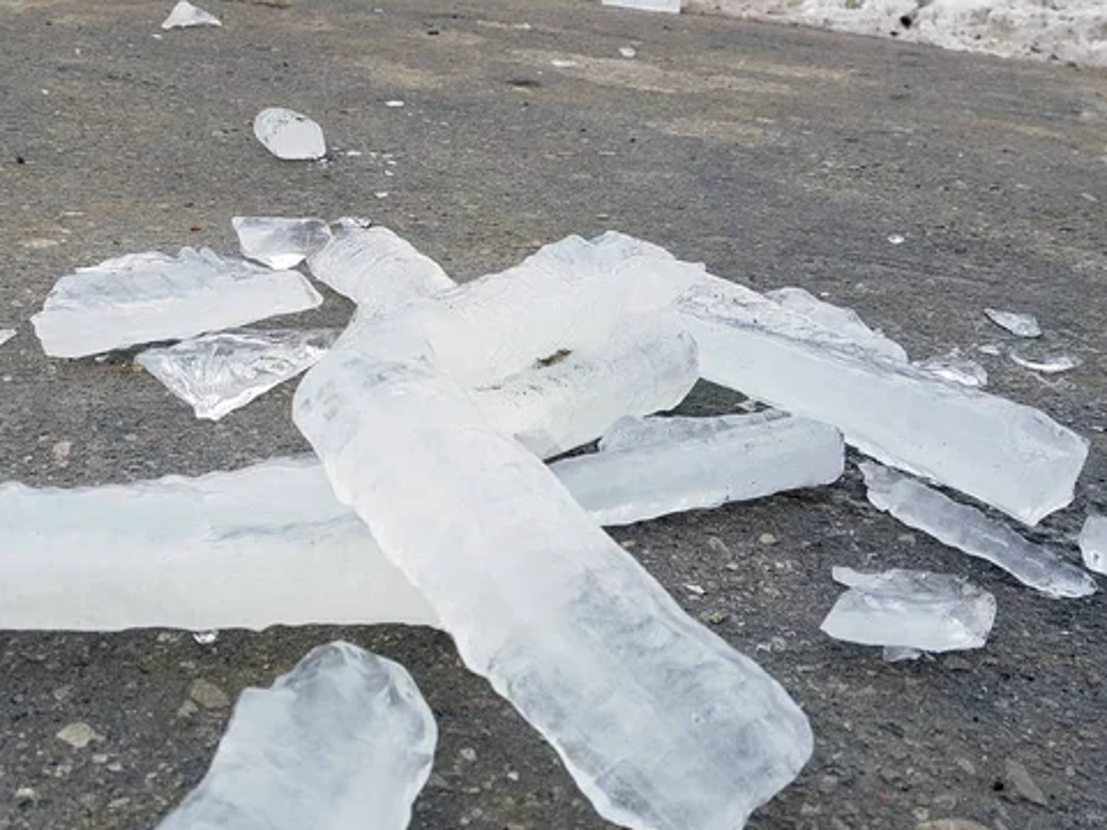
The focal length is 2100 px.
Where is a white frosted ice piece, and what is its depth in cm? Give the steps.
Location: (550, 602)
Opposite edges: (324, 358), (748, 815)
Size in the image = √((748 − 324)² + (815 − 358)²) = 623 px
Actual size ≈ 25.0 cm
Distance = focal length × actual size ÷ size in the image = 2100 × 25.0 ÷ 623 = 84.3 cm
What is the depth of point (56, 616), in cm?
91.7
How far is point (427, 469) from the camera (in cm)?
88.6
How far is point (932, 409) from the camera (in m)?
1.102
